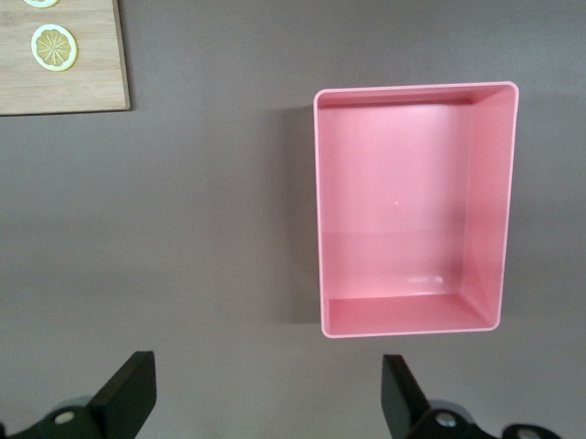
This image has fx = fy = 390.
Q: In this picture, the bin at (500, 201) is left of the gripper or right? Tell me briefly.
A: I'd say right.
Q: Is moving up or moving down in the wrist cam view what aims the gripper at the bin at (500, 201)? Tell me briefly.
A: Head up to aim at the bin at (500, 201).
Q: How far does the camera sit from the bin at (500, 201)? Tell me briefly.
A: About 0.496 m from the camera.
